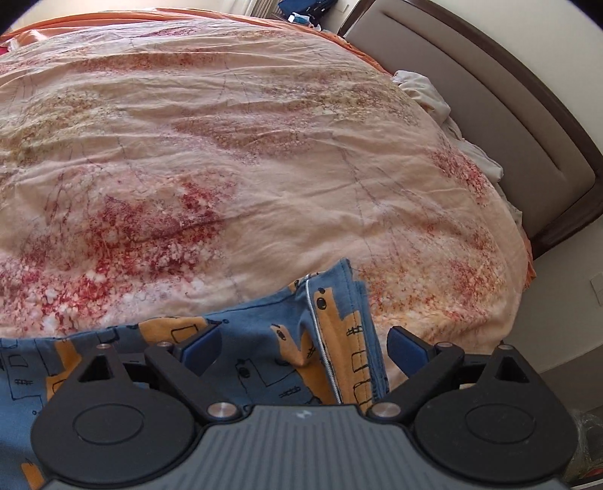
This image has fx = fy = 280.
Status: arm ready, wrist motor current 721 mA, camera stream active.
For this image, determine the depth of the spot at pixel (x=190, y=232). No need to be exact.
9 inches
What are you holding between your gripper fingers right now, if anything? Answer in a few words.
Nothing, the fingers are open.
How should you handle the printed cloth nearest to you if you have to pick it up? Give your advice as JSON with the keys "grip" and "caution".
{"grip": "pinch a raised fold of the cloth between your fingers and lift slowly", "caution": "avoid pinching the bed sheet underneath along with it"}
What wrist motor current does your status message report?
The reported wrist motor current is 721 mA.
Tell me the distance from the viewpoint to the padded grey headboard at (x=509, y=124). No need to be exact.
34 inches
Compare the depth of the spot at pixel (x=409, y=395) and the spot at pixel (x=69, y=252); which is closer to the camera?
the spot at pixel (x=409, y=395)
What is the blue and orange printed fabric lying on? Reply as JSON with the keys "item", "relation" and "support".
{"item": "blue and orange printed fabric", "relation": "on", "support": "bed"}
